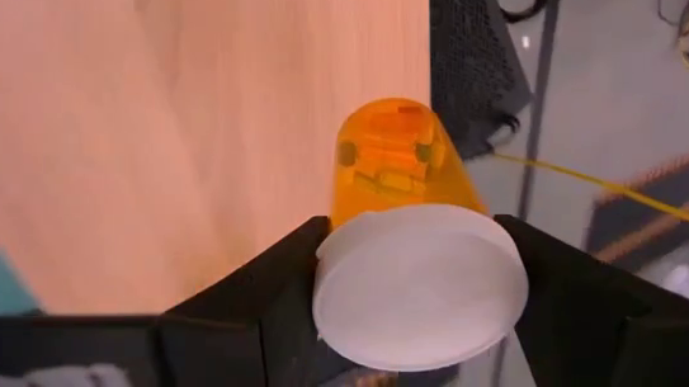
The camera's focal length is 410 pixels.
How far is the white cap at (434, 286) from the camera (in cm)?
8.2
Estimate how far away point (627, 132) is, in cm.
207.7
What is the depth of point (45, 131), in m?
0.143
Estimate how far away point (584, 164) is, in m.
2.036
